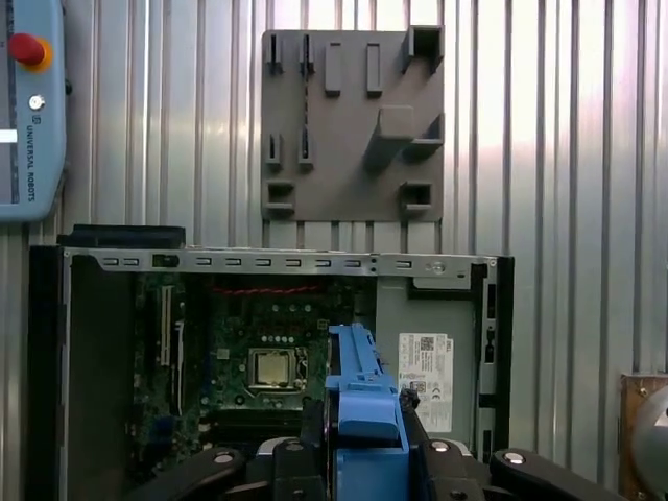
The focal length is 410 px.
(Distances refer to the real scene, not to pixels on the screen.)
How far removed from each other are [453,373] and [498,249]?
21.0cm

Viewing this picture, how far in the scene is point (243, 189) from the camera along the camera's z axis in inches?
18.61

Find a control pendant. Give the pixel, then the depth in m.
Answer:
(26, 104), 0.427 m

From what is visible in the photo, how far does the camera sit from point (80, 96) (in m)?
0.47

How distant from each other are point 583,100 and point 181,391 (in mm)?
544

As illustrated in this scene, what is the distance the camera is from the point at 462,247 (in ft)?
1.56

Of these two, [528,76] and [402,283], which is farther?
[528,76]

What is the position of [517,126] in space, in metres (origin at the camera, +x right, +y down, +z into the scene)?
(0.214, -0.150, 0.478)

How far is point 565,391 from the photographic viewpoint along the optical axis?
0.48 meters

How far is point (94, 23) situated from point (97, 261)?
1.101ft

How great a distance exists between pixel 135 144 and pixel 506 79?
437mm

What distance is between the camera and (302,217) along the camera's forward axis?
46.7 centimetres

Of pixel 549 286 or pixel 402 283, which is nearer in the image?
pixel 402 283

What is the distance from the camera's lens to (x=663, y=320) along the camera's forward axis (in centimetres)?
48.1

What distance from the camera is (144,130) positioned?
1.546ft

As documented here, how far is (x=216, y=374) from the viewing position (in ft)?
1.50

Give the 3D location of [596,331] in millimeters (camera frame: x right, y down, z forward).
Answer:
(309, 90, 481)

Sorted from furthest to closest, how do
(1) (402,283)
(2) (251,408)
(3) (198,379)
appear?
(2) (251,408) → (3) (198,379) → (1) (402,283)
